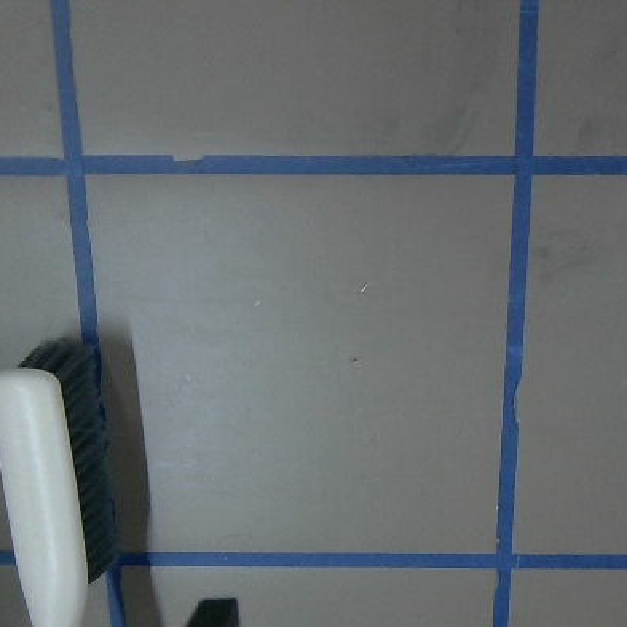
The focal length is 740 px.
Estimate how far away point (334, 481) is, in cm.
45.2
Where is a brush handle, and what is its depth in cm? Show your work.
Position in the image: (24, 396)
Edge pixels: (14, 550), (82, 540)
Size in pixels = √((82 − 14)² + (550 − 540)²) = 69 px
Physical size ≈ 3.6 cm
Depth = focal length × physical size ÷ size in pixels = 740 × 3.6 ÷ 69 = 38.6 cm
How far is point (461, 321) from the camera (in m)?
0.426
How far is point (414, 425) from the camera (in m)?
0.442
